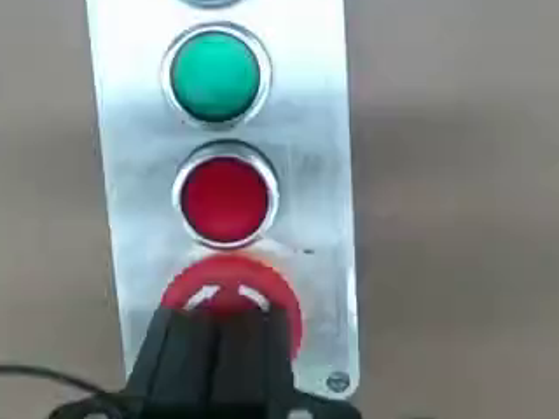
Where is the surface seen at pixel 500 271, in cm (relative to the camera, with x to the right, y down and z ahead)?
(8.7, 2.4, 27.1)

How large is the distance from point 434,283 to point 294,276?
0.313 feet

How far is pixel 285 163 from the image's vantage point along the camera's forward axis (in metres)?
0.189

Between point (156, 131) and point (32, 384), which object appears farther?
point (32, 384)

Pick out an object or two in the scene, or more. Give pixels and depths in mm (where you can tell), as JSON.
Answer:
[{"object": "red emergency stop button", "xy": [262, 297]}, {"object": "white button box", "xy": [121, 58], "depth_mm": 180}]

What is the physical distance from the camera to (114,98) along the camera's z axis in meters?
0.183

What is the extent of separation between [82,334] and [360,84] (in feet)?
0.492

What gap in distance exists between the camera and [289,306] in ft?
0.608

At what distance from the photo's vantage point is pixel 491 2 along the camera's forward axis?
0.798 ft

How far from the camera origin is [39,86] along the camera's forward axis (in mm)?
252

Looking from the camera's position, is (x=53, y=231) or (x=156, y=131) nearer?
(x=156, y=131)

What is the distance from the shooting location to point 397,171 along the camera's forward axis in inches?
10.25

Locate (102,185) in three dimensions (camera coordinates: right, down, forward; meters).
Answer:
(-0.069, -0.010, 0.263)

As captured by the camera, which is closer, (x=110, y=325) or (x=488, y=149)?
(x=488, y=149)

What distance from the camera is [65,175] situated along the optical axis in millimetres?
262

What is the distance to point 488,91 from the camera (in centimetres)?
25.2

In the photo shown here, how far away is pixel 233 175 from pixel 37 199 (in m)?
0.118

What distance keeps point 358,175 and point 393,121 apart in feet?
0.081
